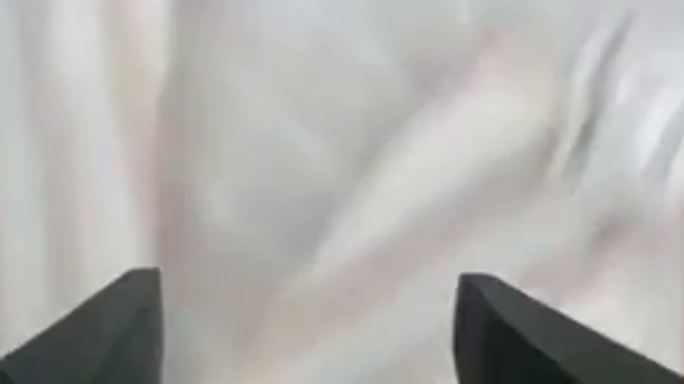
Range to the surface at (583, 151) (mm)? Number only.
260
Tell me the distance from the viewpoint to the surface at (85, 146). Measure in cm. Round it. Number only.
26
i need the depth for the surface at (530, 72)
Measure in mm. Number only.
268
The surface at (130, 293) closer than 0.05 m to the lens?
no
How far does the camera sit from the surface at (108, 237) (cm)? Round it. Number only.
25
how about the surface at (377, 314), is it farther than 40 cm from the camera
no
